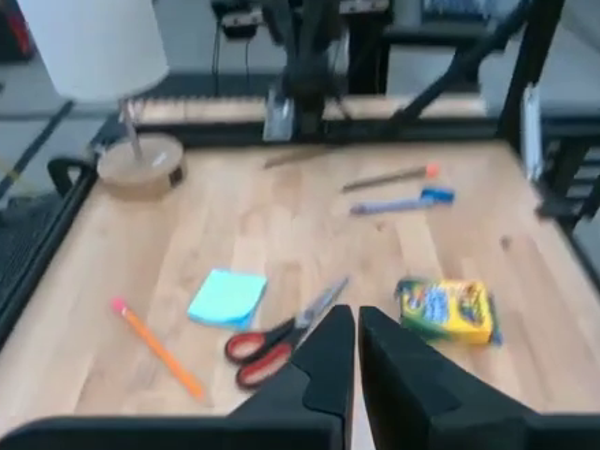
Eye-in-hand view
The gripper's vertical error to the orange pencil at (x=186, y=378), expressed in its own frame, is 236 millimeters down.
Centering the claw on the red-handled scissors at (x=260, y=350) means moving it 73 millimeters left and 218 millimeters down.
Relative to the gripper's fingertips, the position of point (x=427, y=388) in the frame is lower.
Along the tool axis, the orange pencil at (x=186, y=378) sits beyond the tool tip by 303 millimeters.
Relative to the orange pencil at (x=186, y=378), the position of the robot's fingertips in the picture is higher.
